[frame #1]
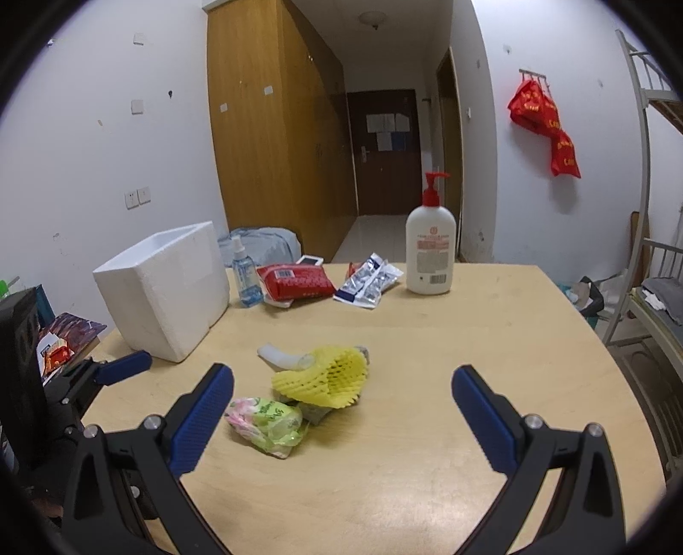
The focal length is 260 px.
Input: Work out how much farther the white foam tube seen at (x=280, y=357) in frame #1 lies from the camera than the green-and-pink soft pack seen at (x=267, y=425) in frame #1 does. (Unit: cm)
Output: 10.0
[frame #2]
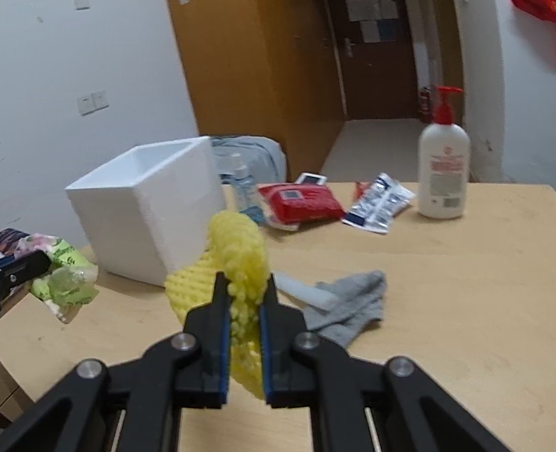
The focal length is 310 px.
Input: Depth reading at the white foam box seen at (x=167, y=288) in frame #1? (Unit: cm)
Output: 30.2
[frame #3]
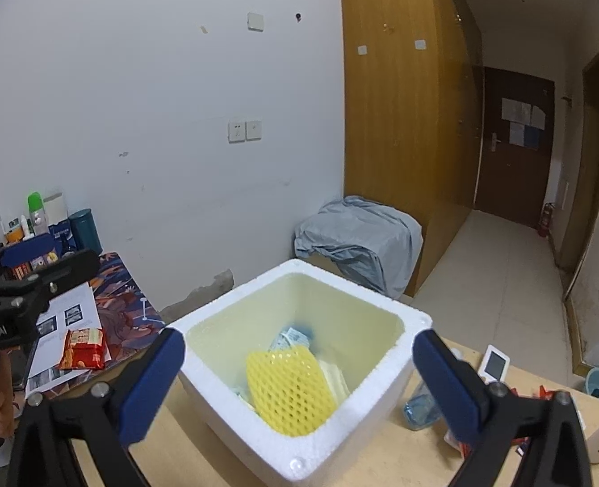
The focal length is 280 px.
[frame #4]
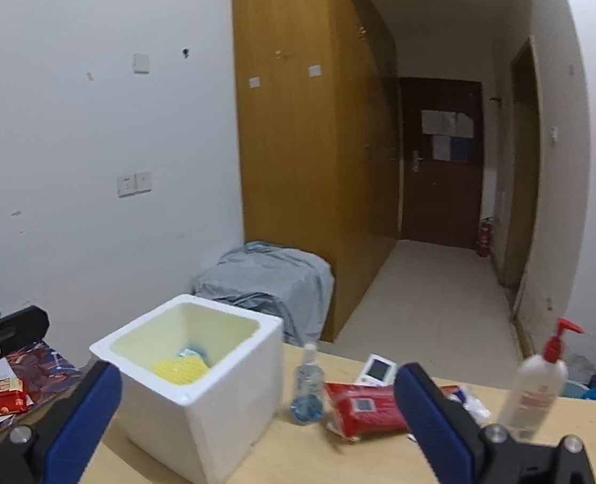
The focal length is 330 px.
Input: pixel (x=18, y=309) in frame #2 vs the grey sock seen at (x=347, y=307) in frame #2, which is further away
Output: pixel (x=18, y=309) in frame #2
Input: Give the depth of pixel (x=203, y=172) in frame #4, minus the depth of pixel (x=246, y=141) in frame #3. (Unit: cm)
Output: 46.6
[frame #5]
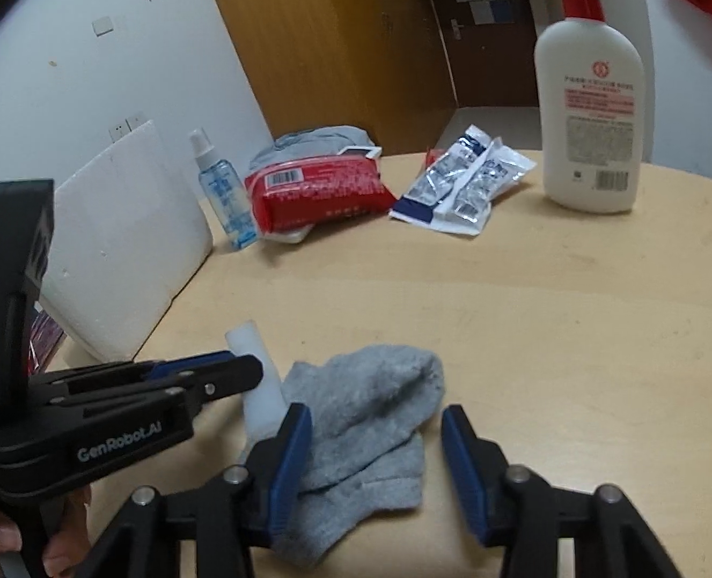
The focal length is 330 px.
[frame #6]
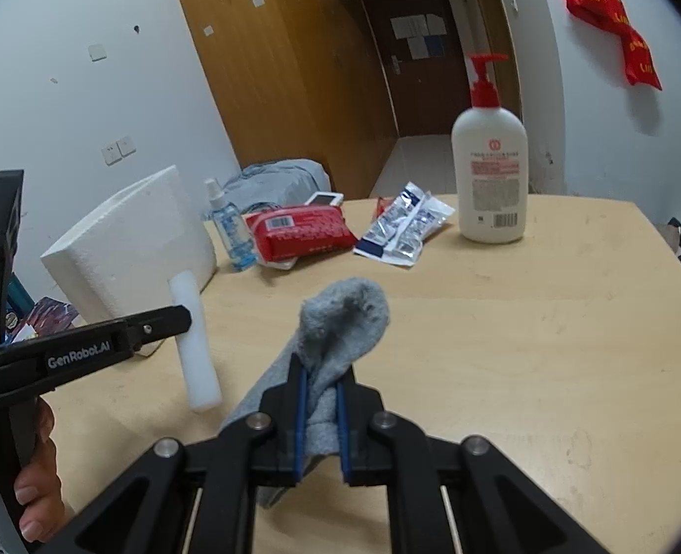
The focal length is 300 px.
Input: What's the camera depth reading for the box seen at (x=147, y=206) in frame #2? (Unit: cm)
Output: 34.2
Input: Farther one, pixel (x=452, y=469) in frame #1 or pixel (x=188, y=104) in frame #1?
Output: pixel (x=188, y=104) in frame #1
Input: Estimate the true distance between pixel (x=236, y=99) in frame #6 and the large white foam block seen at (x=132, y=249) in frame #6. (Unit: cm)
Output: 160.8
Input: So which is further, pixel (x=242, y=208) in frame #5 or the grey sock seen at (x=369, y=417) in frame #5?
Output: pixel (x=242, y=208) in frame #5
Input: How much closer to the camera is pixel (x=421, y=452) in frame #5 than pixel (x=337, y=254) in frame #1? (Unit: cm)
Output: 258.9
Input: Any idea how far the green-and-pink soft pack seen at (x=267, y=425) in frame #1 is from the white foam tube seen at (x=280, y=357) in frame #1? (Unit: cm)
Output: 10.9
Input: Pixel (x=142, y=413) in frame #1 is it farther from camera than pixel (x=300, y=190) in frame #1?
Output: no
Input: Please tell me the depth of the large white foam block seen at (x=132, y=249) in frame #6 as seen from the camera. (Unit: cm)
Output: 26.9
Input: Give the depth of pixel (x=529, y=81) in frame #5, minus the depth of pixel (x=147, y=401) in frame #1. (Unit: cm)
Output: 246.4
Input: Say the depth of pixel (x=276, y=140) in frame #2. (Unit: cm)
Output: 180.4
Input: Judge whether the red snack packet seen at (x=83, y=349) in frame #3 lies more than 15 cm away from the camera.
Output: yes
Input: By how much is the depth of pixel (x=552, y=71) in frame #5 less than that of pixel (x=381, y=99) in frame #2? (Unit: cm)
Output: 352.9
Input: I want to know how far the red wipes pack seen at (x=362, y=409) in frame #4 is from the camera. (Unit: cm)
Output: 37.2
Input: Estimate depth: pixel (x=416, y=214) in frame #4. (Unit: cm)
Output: 390.2
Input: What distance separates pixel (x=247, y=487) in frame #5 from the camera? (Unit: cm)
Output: 6.9
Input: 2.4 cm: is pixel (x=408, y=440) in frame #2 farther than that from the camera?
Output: yes
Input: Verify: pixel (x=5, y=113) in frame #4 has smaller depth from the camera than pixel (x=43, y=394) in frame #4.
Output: no
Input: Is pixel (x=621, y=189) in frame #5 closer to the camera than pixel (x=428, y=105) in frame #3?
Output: yes
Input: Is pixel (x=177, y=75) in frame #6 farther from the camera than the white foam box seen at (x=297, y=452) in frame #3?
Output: yes
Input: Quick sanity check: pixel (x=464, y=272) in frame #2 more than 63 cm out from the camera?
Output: no
